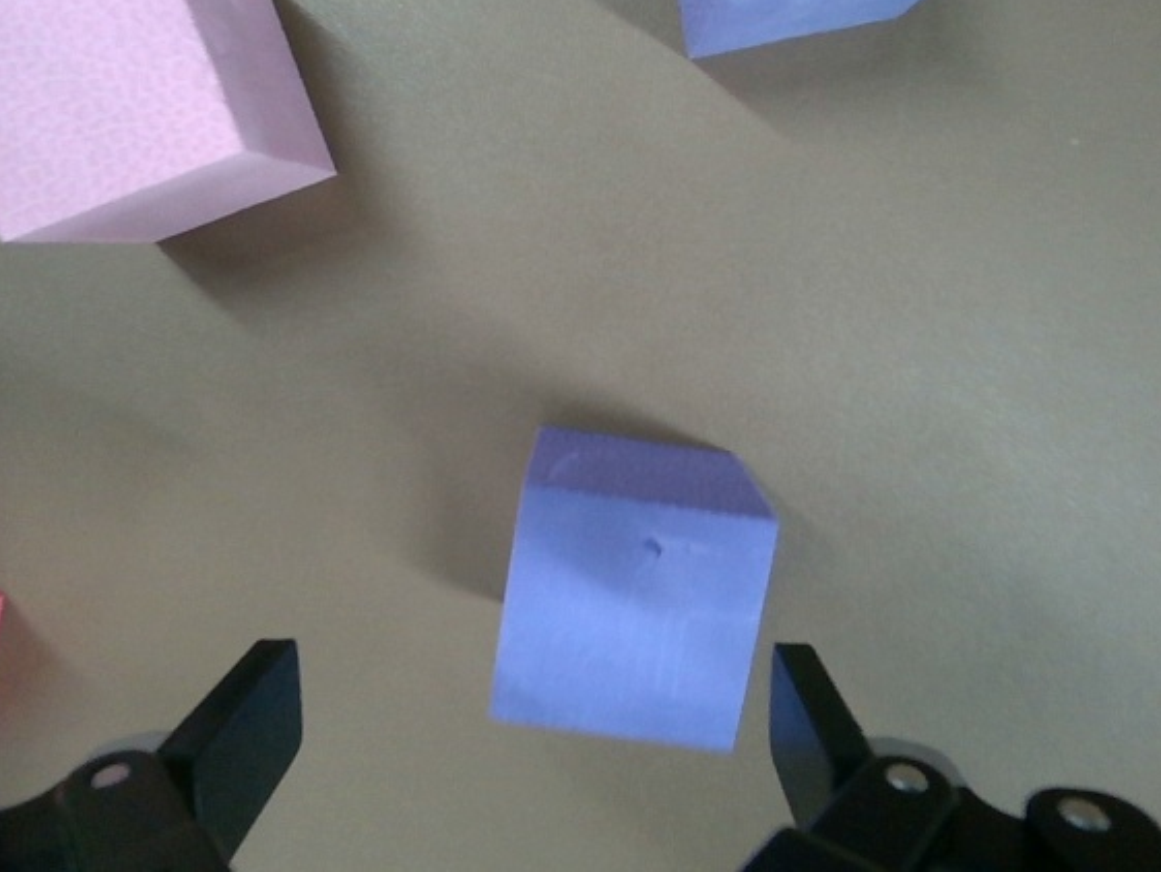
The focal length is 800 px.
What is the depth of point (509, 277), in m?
0.235
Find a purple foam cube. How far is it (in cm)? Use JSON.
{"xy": [645, 542], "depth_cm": 18.2}
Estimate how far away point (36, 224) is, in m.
0.173
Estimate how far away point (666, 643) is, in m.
0.186
